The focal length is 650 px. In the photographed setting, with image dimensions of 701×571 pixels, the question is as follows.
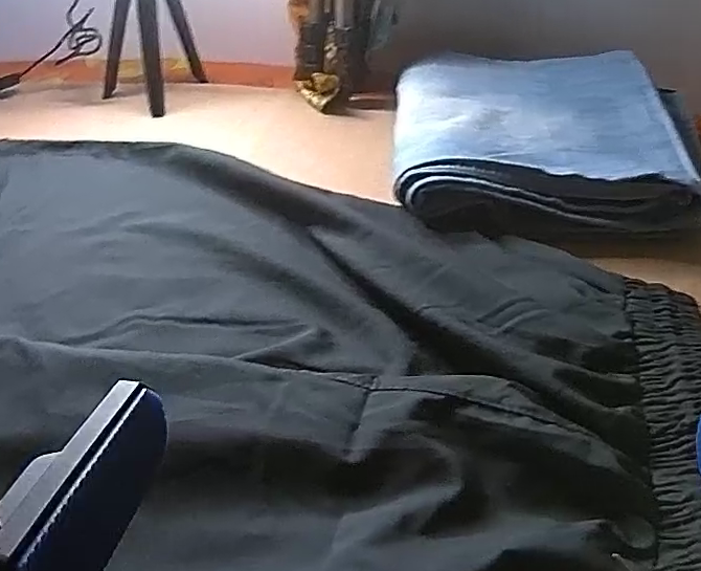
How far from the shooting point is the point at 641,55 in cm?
59.0

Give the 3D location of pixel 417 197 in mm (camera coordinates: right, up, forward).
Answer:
(43, 56, 405)

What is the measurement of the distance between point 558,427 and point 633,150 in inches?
11.05

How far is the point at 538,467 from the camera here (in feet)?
0.841

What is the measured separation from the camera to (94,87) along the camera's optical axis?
24.54 inches

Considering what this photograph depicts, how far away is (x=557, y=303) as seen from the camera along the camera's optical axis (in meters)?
0.327

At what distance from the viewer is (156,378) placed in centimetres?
29.0

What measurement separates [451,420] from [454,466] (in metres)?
0.021

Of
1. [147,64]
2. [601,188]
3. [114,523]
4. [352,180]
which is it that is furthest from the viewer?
[147,64]

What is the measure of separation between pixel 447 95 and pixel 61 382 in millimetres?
376

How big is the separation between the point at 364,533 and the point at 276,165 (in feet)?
1.063

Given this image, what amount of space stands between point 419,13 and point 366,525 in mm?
519

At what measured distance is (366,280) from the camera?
14.26 inches

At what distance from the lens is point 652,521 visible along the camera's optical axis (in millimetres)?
236

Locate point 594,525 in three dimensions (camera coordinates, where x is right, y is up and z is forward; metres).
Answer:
(0.096, -0.101, 0.235)

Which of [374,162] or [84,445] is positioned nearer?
[84,445]

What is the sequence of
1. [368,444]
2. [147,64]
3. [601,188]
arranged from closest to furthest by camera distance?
[368,444] < [601,188] < [147,64]

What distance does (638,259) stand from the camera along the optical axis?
0.406 m

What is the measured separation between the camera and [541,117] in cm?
49.3

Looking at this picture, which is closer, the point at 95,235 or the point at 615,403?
the point at 615,403

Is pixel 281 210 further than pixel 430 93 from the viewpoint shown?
No

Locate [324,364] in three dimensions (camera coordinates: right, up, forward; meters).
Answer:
(-0.013, -0.038, 0.313)

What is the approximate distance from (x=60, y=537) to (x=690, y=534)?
0.788 feet
